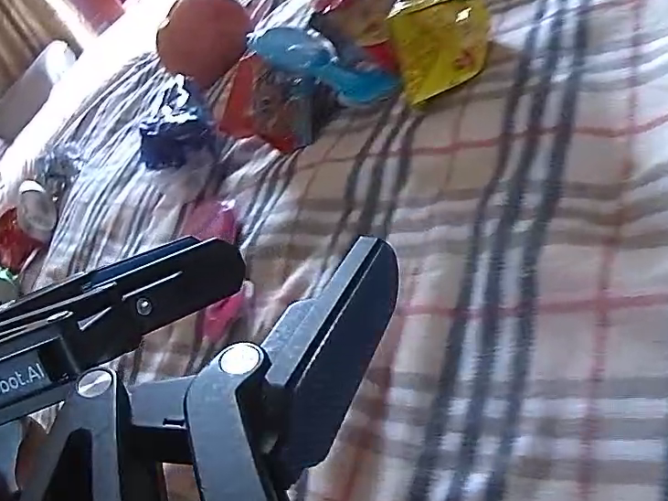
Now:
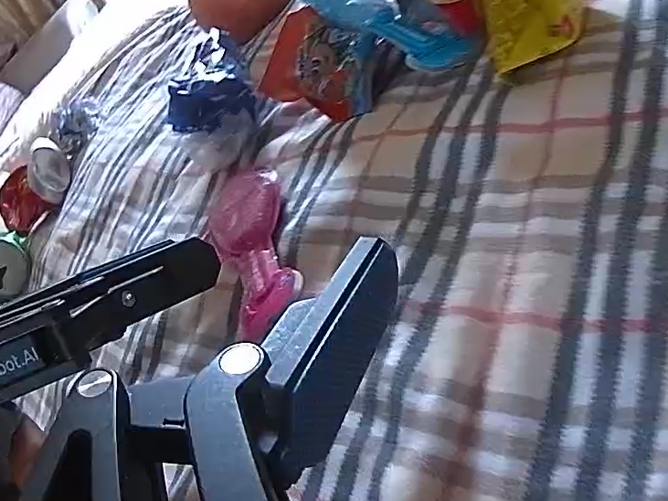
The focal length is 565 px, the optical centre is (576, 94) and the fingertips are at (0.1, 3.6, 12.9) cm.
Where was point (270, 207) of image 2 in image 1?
[227, 231]
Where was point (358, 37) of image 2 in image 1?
[300, 78]
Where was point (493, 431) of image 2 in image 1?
[396, 404]
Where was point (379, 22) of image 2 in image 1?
[316, 65]
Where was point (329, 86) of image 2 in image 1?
[278, 122]
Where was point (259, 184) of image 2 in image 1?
[219, 211]
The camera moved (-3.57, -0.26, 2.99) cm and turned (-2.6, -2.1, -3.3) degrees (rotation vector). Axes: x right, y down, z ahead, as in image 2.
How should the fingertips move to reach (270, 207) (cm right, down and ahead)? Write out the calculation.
Match in image 1: (227, 231)
Lens distortion: too large to triangulate
Estimated depth ≈ 22.0 cm
Right of the camera ≈ -13.6 cm
Down from the camera ≈ 5.0 cm
From the fingertips = (right, down, depth) − fingertips = (-13.6, 5.0, 22.0) − (0.1, 3.6, 12.9) = (-13.7, 1.4, 9.1) cm
Would closing now pinch that exact spot? no
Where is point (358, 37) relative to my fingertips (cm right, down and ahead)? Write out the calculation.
Match in image 1: (300, 78)
Lens distortion: too large to triangulate
Estimated depth ≈ 27.7 cm
Right of the camera ≈ -11.3 cm
Down from the camera ≈ -3.0 cm
From the fingertips = (right, down, depth) − fingertips = (-11.3, -3.0, 27.7) − (0.1, 3.6, 12.9) = (-11.4, -6.6, 14.8) cm
Would closing now pinch that exact spot? no
